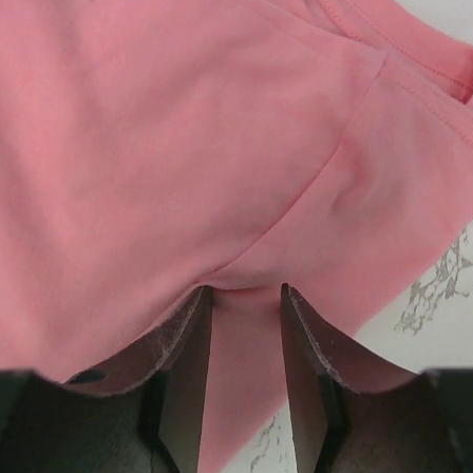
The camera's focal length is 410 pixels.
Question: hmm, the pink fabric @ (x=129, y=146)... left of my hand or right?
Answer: left

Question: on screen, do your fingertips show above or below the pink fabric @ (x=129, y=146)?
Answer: below

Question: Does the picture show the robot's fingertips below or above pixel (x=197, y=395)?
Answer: above

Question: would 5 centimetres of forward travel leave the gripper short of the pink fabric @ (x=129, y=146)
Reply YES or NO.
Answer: NO

